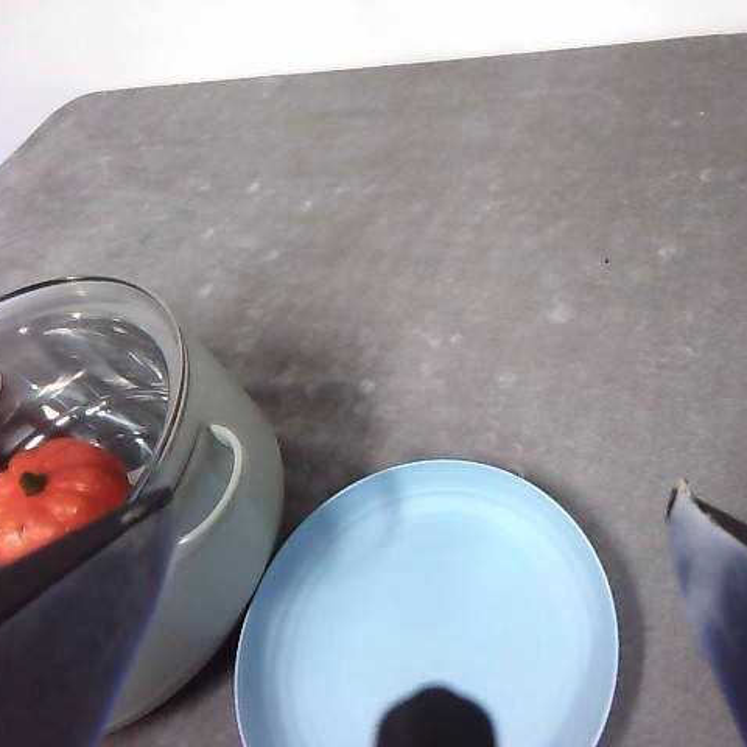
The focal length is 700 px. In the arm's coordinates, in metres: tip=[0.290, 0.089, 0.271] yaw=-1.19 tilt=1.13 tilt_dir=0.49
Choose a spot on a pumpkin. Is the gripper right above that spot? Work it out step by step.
Pumpkin: pixel (49, 495)
Going straight down, the gripper lands: below the picture
Gap right in the picture ≈ -0.242 m
Gap up in the picture ≈ 0.133 m
Picture right, in the arm's axes = (cos(yaw), sin(yaw)) = (cos(-1.19), sin(-1.19)) = (0.372, -0.928)
Picture up, in the arm's axes = (-sin(yaw), cos(yaw)) = (0.928, 0.372)
Move = gap right × picture right + gap up × picture up = -0.242 × (0.372, -0.928) + 0.133 × (0.928, 0.372) = (0.033, 0.274) m
Target = tip + move = (0.290, 0.089) + (0.033, 0.274) = (0.323, 0.363) m
Distance to move = √(0.033² + 0.274²) = 0.276 m
Lined up (within 0.02 m)? 0.276 ≥ 0.02, so no
